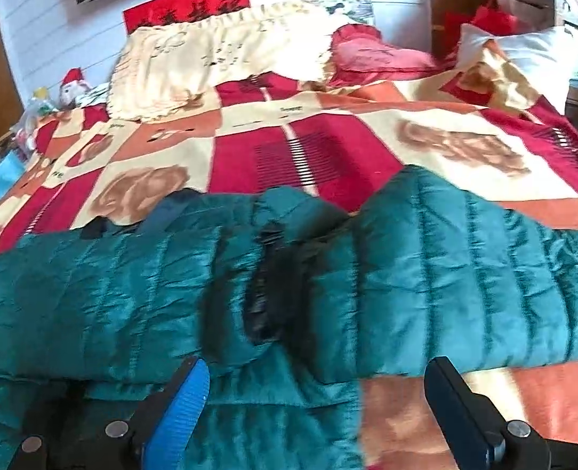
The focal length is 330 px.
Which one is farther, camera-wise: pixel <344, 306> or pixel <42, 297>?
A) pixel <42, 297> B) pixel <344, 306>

A) pixel <42, 297>

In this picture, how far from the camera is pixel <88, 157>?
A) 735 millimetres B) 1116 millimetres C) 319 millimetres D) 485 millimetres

A) 735 millimetres

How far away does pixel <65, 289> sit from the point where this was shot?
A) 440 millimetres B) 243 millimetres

B) 243 millimetres

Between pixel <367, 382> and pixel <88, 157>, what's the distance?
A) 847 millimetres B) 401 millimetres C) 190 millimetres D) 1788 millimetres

A) 847 millimetres

